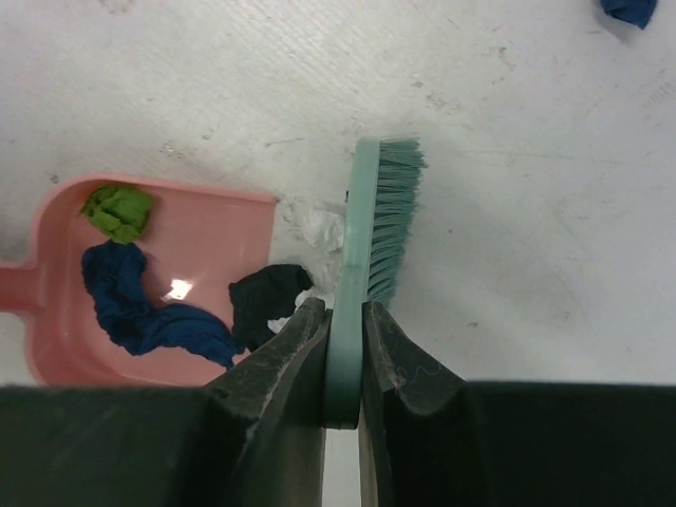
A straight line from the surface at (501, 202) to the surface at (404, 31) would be 11.1 cm long.
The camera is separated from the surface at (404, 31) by 24.6 cm.
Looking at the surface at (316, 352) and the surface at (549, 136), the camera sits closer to the surface at (316, 352).
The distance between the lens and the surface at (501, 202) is 26.9 cm.
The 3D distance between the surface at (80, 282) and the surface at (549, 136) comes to 29.1 cm.
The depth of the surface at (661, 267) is 27.5 cm.
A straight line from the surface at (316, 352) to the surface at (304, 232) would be 18.4 cm long.
